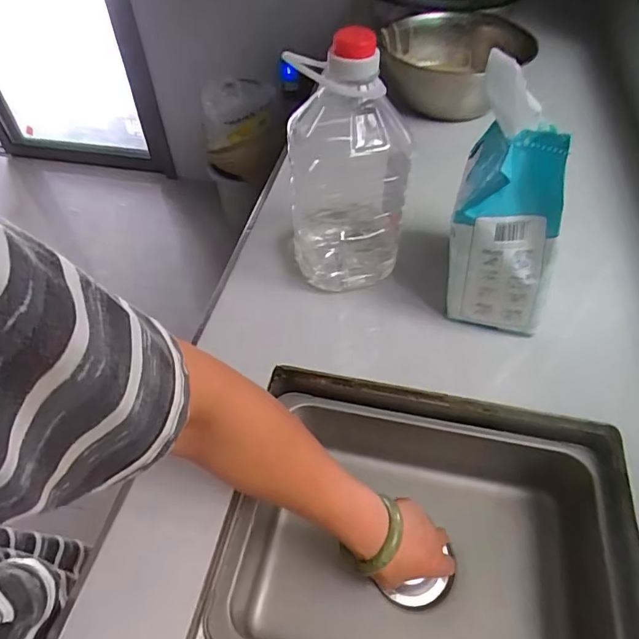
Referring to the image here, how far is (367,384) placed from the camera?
53.2 cm

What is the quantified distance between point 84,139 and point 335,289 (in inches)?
56.41

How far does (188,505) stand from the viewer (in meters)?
0.440

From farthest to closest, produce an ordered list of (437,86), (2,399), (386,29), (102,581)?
(386,29)
(437,86)
(102,581)
(2,399)

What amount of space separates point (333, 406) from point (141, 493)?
0.211m

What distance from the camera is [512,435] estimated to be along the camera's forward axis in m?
0.515

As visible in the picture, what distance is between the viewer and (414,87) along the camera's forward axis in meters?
0.768

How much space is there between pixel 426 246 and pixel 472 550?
35.5 centimetres

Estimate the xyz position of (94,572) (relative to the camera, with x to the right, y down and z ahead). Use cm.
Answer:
(-19.0, 21.4, 41.5)

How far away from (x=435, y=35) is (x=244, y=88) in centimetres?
48.6

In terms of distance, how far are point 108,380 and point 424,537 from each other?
0.354 metres

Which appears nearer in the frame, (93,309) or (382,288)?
(93,309)

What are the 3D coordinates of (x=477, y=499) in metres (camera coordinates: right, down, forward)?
(0.181, 0.207, 0.565)

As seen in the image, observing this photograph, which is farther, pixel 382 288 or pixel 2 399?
pixel 382 288

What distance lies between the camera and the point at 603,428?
499mm

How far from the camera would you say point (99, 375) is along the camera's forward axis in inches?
8.57

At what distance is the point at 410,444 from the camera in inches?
22.21

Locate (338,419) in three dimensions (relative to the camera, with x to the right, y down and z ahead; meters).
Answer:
(0.021, 0.113, 0.552)

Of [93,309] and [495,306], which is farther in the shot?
[495,306]

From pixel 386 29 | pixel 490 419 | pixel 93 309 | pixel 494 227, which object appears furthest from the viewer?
pixel 386 29

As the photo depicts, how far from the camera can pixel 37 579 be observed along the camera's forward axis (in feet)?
1.284

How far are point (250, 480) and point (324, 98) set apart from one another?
368 mm

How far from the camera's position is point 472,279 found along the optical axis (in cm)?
52.2
